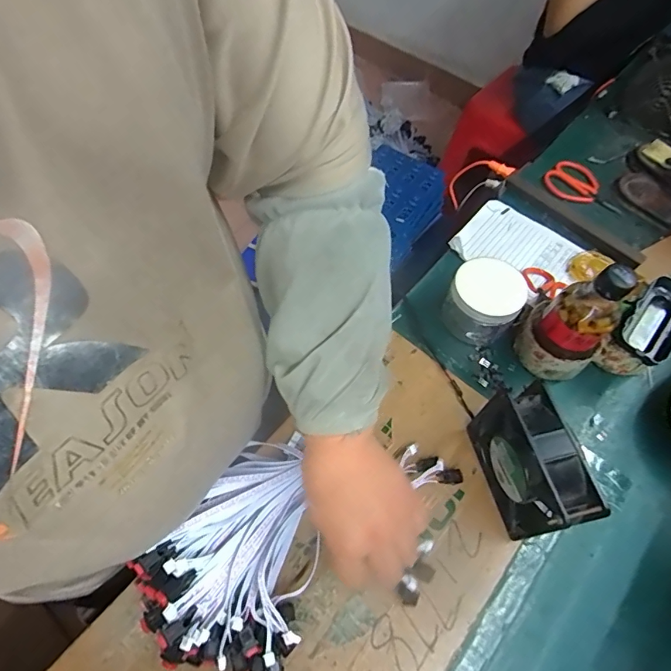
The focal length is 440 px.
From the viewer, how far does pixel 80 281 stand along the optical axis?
0.19 metres

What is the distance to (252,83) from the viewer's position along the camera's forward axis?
239 mm

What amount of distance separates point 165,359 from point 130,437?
0.05m

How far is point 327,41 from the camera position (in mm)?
259

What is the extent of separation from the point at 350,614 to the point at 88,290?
36.5cm

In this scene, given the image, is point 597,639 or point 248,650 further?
point 597,639

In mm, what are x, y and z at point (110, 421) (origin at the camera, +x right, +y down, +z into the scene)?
(-118, 45, 233)

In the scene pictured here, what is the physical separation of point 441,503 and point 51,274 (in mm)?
398

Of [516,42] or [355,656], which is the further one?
[516,42]

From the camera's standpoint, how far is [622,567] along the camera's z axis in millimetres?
433

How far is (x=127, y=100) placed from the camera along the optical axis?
0.17m

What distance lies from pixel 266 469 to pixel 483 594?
0.23 meters

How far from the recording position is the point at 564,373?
0.50 metres

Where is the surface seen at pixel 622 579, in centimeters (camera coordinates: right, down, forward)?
(27.6, 23.6, 42.8)

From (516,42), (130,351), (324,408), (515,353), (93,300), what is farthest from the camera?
(516,42)

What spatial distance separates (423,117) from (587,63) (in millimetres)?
951

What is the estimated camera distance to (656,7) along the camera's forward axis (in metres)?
0.82

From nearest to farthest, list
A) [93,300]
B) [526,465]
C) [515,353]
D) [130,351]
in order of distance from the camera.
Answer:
[93,300]
[130,351]
[526,465]
[515,353]

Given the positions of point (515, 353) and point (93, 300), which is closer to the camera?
point (93, 300)

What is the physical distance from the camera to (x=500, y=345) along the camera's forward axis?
1.802 feet

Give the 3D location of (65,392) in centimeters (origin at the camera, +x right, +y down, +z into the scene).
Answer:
(-12.9, 2.7, 21.3)

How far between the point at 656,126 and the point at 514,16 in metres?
0.59

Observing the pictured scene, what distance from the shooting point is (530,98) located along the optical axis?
1.04 m
